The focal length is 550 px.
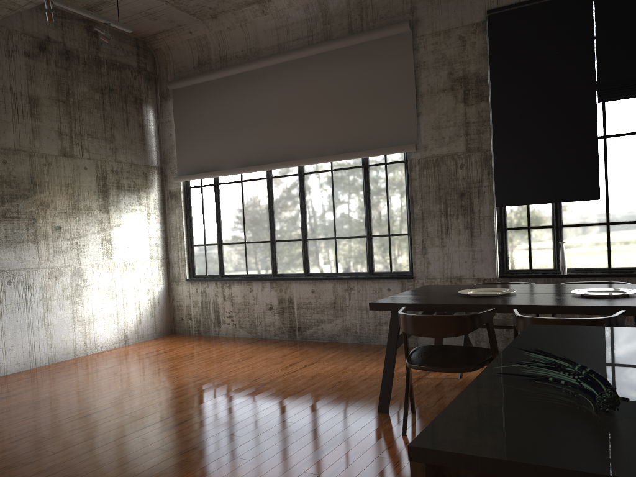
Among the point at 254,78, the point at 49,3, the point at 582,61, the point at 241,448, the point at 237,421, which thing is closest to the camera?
the point at 241,448

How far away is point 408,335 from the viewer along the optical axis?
4.93 m

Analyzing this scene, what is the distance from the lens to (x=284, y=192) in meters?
8.86

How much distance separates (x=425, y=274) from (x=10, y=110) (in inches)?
242

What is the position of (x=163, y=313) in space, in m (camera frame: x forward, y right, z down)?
(9.89, -2.78, 1.04)

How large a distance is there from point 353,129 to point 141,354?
4609mm

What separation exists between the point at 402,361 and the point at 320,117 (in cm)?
382

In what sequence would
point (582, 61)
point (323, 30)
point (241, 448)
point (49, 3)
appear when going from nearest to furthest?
point (241, 448) → point (49, 3) → point (582, 61) → point (323, 30)

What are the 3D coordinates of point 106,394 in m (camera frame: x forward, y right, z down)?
(6.15, -2.36, 1.54)

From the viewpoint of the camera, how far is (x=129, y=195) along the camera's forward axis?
931 centimetres

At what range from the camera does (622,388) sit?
3.85 feet

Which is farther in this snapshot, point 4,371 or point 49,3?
point 4,371

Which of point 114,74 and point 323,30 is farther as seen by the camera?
point 114,74

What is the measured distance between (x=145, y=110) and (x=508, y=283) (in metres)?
6.85

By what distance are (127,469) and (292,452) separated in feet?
3.99

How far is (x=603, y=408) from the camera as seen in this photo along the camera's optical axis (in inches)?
40.2

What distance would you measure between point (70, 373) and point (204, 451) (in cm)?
383

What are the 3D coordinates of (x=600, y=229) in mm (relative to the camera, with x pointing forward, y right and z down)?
(6647, 3416, -323)

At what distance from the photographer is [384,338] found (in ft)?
26.3

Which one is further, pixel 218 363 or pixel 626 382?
pixel 218 363

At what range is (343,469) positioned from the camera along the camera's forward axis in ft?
12.5

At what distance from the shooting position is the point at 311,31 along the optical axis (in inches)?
328

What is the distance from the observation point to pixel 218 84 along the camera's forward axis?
9216 millimetres
